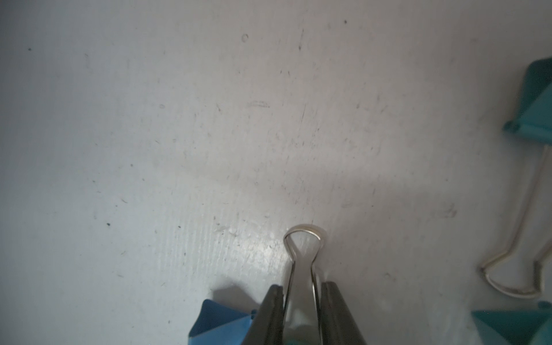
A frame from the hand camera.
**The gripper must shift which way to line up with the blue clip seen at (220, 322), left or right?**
Left.

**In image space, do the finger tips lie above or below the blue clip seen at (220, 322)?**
Above.

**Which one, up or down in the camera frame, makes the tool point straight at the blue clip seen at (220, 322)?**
Down.

